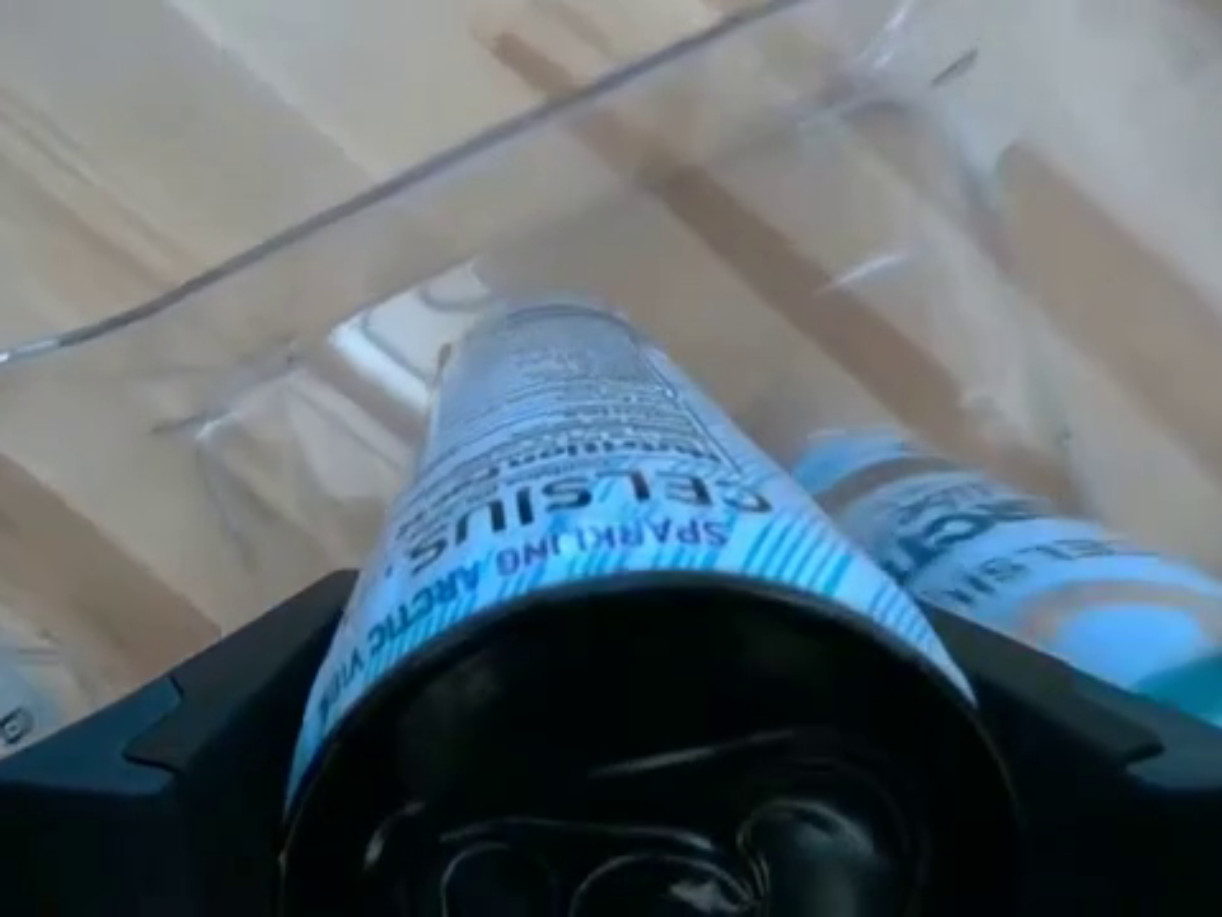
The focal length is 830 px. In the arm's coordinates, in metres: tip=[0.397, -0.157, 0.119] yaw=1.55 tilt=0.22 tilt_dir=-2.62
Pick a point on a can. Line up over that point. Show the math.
Can: pixel (622, 607)
Spot straight below the gripper: (600, 597)
Offset right in the image ≈ 0.003 m
Offset up in the image ≈ 0.013 m
Image right, in the arm's axes = (cos(yaw), sin(yaw)) = (cos(1.55), sin(1.55)) = (0.021, 1.000)
Image up, in the arm's axes = (-sin(yaw), cos(yaw)) = (-1.000, 0.021)
Move = offset right × image right + offset up × image up = 0.003 × (0.021, 1.000) + 0.013 × (-1.000, 0.021) = (-0.013, 0.003) m
Goal = tip + move = (0.397, -0.157) + (-0.013, 0.003) = (0.384, -0.154) m
Length of the move = √((-0.013)² + 0.003²) = 0.013 m
Lined up before the move (within 0.02 m)? 0.013 < 0.02, so yes
